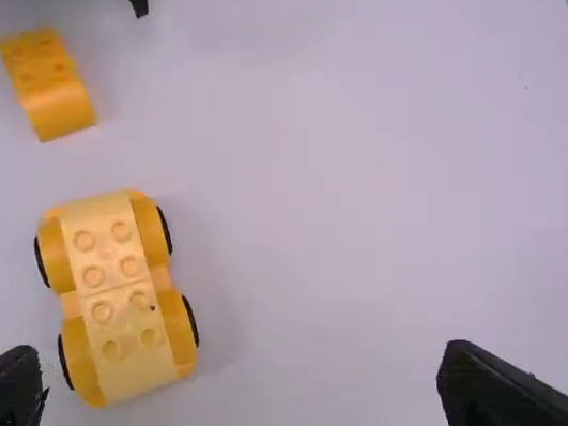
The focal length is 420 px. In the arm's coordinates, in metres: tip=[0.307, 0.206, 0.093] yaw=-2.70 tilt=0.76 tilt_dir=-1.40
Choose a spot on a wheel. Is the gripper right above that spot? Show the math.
Wheel: at (187, 305)
Where the gripper would land: (189, 351)
Gap right in the picture ≈ 0.000 m
Gap up in the picture ≈ 0.021 m
Picture right, in the arm's axes = (cos(yaw), sin(yaw)) = (cos(-2.70), sin(-2.70)) = (-0.904, -0.427)
Picture up, in the arm's axes = (-sin(yaw), cos(yaw)) = (0.427, -0.904)
Move = gap right × picture right + gap up × picture up = 0.000 × (-0.904, -0.427) + 0.021 × (0.427, -0.904) = (0.009, -0.019) m
Target = tip + move = (0.307, 0.206) + (0.009, -0.019) = (0.316, 0.187) m
Length of the move = √(0.009² + (-0.019)²) = 0.021 m
Lined up (within 0.02 m)? 0.021 ≥ 0.02, so no
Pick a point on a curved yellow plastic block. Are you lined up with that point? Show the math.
Curved yellow plastic block: at (47, 82)
Where the gripper would land: (189, 351)
Gap right in the picture ≈ -0.075 m
Gap up in the picture ≈ 0.131 m
Picture right, in the arm's axes = (cos(yaw), sin(yaw)) = (cos(-2.70), sin(-2.70)) = (-0.904, -0.427)
Picture up, in the arm's axes = (-sin(yaw), cos(yaw)) = (0.427, -0.904)
Move = gap right × picture right + gap up × picture up = -0.075 × (-0.904, -0.427) + 0.131 × (0.427, -0.904) = (0.124, -0.086) m
Target = tip + move = (0.307, 0.206) + (0.124, -0.086) = (0.431, 0.120) m
Length of the move = √(0.124² + (-0.086)²) = 0.151 m
Lined up (within 0.02 m)? 0.151 ≥ 0.02, so no
